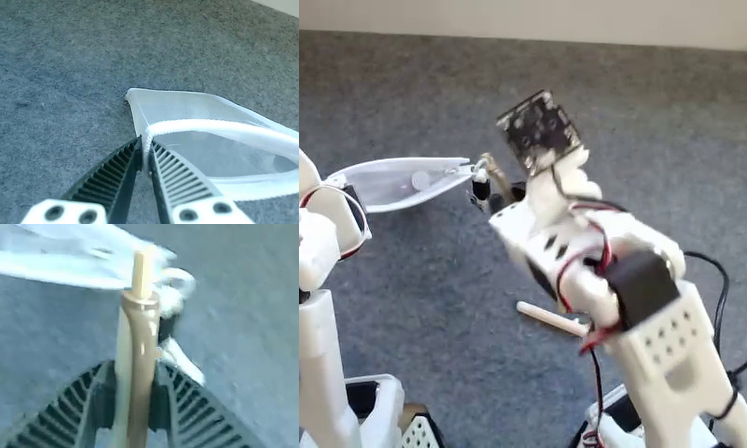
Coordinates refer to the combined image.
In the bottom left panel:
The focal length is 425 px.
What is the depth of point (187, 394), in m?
0.113
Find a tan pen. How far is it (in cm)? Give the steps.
Pixel: (138, 313)
Endpoints: (117, 381), (152, 384)
Size in pixels = sqrt((152 - 117)^2 + (384 - 381)^2) = 35 px
True size ≈ 1.0 cm
Distance from the camera = focal length * true size / size in pixels = 425 * 1.0 / 35 = 12.1 cm
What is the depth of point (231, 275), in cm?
36.5
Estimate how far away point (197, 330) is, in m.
0.341
